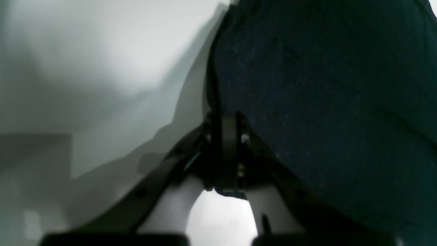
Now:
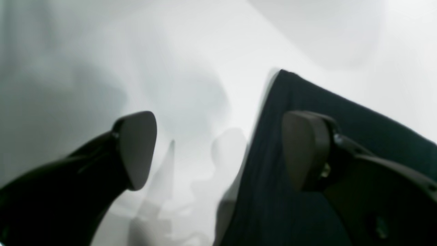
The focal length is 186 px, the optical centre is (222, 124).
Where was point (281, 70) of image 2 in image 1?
out of view
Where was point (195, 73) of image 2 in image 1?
out of view
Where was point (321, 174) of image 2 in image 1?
on the gripper
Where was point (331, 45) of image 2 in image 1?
out of view
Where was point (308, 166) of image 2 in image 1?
on the gripper
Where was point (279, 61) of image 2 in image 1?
out of view
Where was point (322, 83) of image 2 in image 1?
out of view
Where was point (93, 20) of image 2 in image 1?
out of view
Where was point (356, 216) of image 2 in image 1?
on the gripper
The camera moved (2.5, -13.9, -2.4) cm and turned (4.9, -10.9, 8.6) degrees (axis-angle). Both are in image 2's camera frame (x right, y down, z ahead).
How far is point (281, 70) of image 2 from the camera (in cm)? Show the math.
Same point in image 1: out of view, so can't triangulate
Depth by eye ~ 18.4 cm
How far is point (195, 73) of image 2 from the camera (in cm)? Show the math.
Same point in image 1: out of view, so can't triangulate
Depth by eye ~ 17.9 cm
